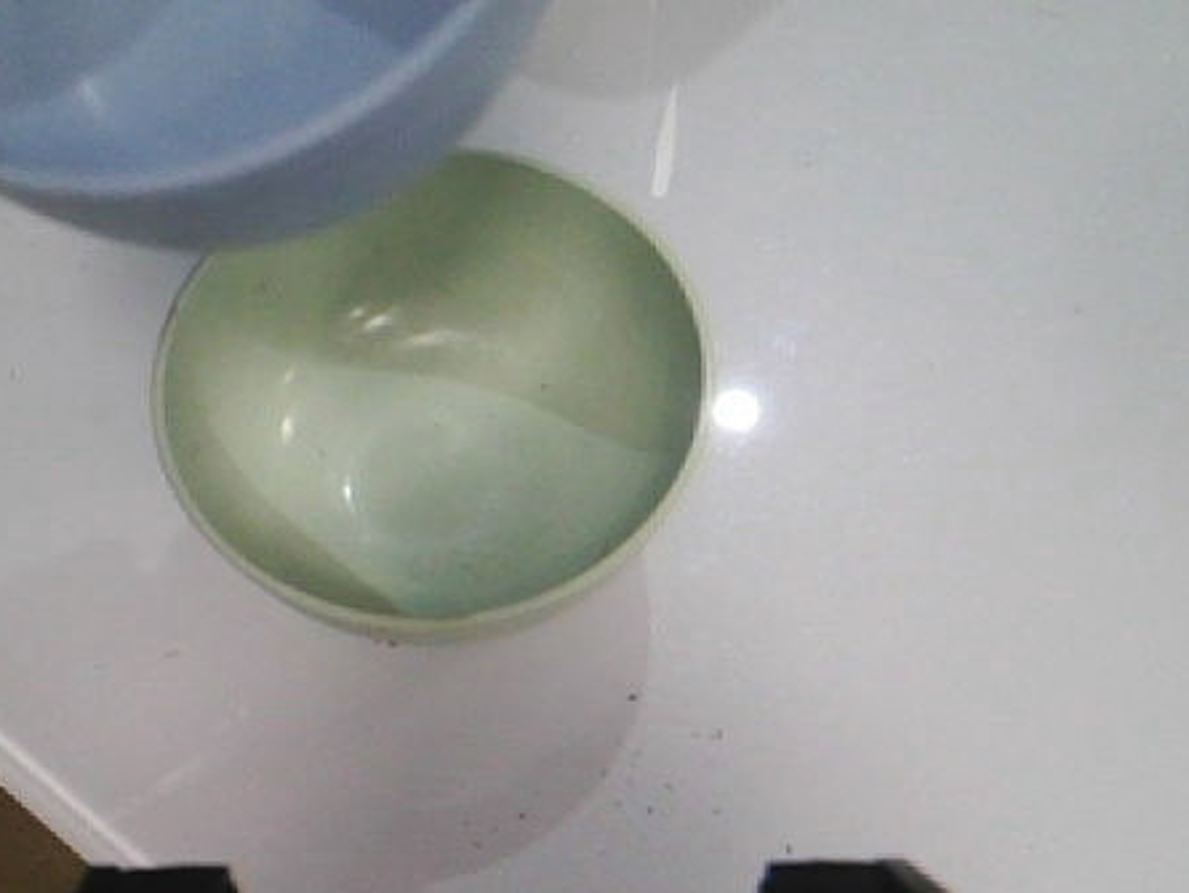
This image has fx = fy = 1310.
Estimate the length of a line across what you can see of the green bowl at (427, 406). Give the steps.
Physical size ≈ 12.7 cm
Edges: (190, 511), (688, 306)
Apparent size = √((688 - 190)² + (511 - 306)²) = 539 px
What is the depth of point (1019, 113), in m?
0.414
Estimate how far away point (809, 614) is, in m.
0.348
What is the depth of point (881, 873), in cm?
10.8
